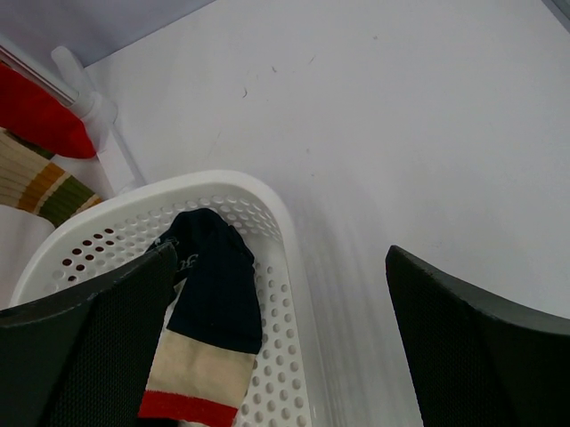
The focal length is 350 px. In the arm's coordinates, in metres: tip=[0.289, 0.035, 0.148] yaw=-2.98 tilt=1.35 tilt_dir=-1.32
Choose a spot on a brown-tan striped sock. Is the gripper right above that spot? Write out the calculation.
Brown-tan striped sock: pixel (36, 186)
Going straight down, the gripper lands at: (348, 311)
Offset right in the image ≈ -0.315 m
Offset up in the image ≈ 0.139 m
Image right, in the arm's axes = (cos(yaw), sin(yaw)) = (cos(-2.98), sin(-2.98)) = (-0.987, -0.161)
Image up, in the arm's axes = (-sin(yaw), cos(yaw)) = (0.161, -0.987)
Move = offset right · image right + offset up · image up = -0.315 · (-0.987, -0.161) + 0.139 · (0.161, -0.987) = (0.333, -0.086) m
Goal = tip + move = (0.289, 0.035) + (0.333, -0.086) = (0.622, -0.051) m
Distance to move = √(0.333² + (-0.086)²) = 0.344 m
Lined up (within 0.02 m)? 0.344 ≥ 0.02, so no
